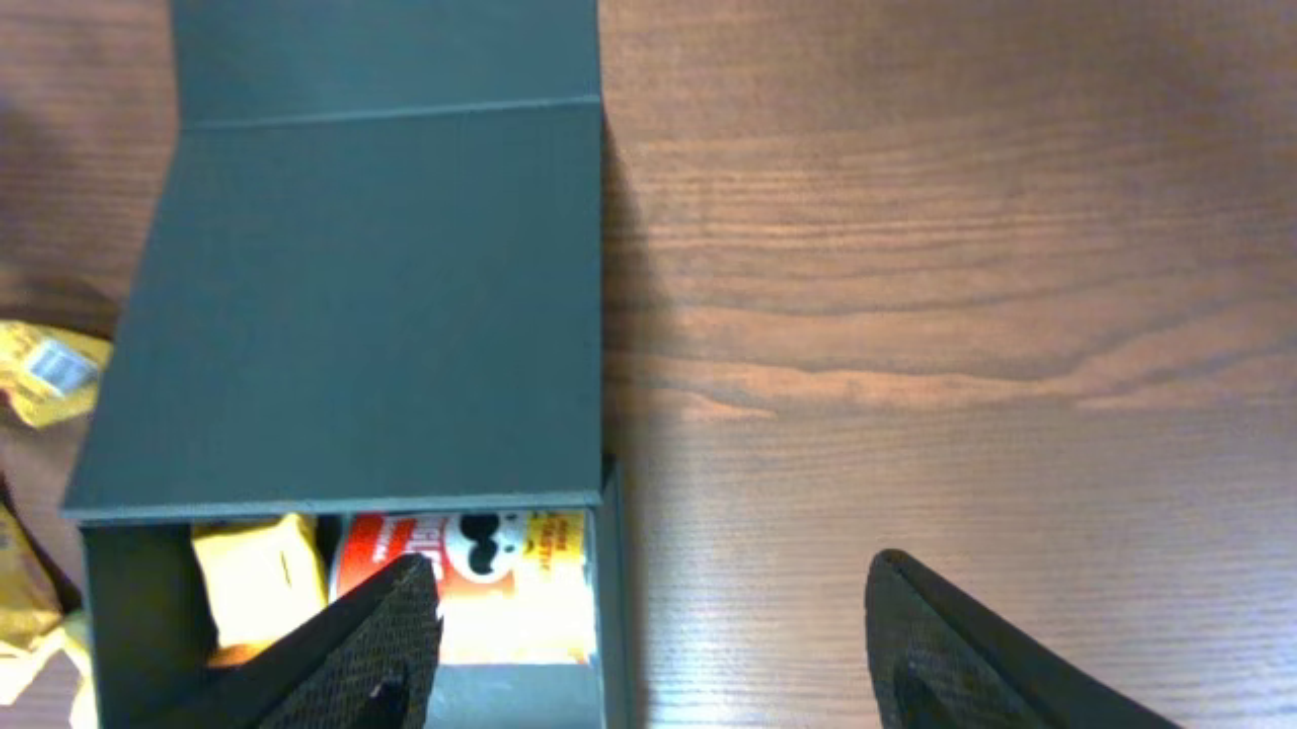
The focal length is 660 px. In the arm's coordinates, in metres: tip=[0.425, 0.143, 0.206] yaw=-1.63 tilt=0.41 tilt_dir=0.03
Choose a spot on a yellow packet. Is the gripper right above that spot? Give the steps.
Yellow packet: at (51, 357)
Going straight down, the gripper lands at: (662, 425)
Gap right in the picture ~ -0.269 m
Gap up in the picture ~ 0.030 m
Picture right, in the arm's axes = (cos(yaw), sin(yaw)) = (cos(-1.63), sin(-1.63)) = (-0.059, -0.998)
Picture up, in the arm's axes = (-sin(yaw), cos(yaw)) = (0.998, -0.059)
Move = gap right * picture right + gap up * picture up = -0.269 * (-0.059, -0.998) + 0.030 * (0.998, -0.059) = (0.046, 0.267) m
Target = tip + move = (0.425, 0.143) + (0.046, 0.267) = (0.471, 0.410) m
Distance to move = sqrt(0.046**2 + 0.267**2) = 0.271 m
Lined up (within 0.02 m)? 0.271 >= 0.02, so no
